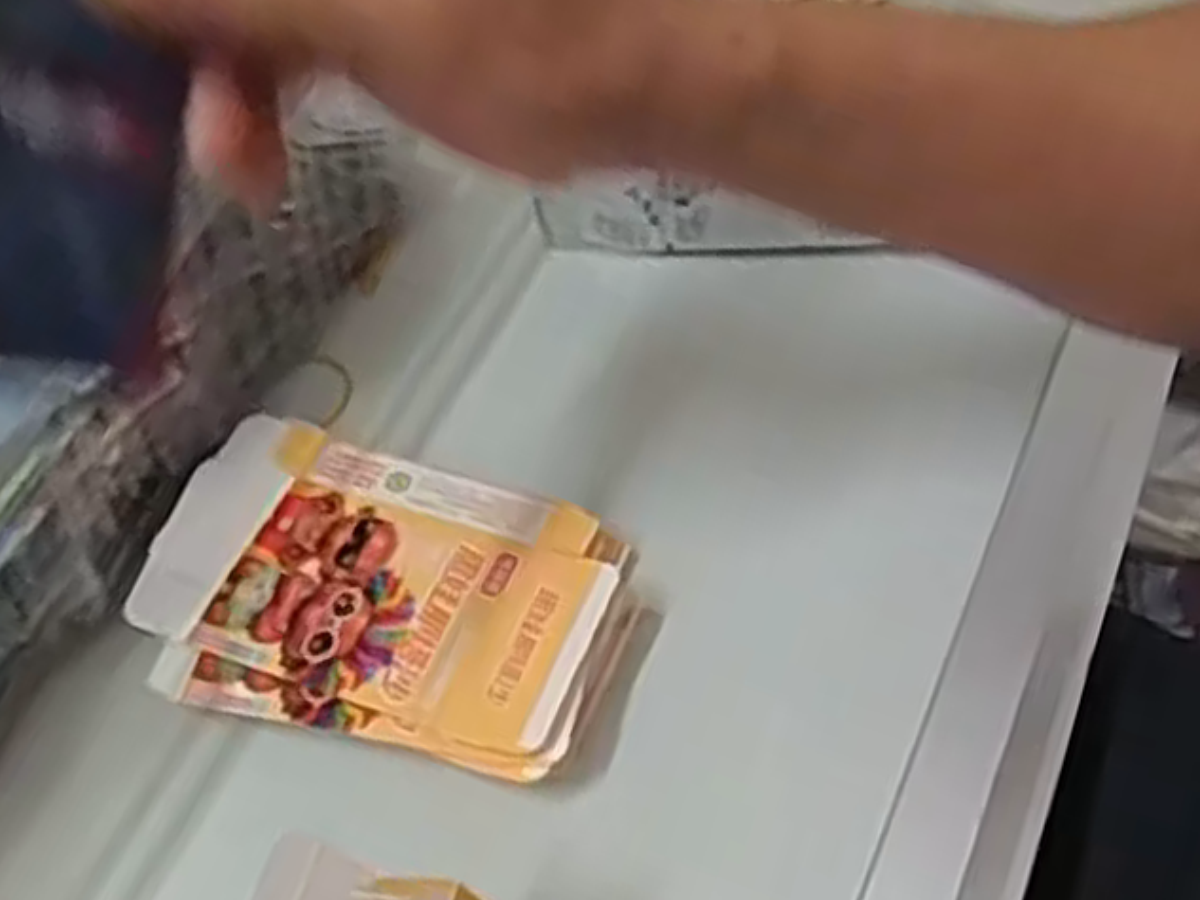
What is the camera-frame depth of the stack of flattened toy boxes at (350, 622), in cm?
41.7
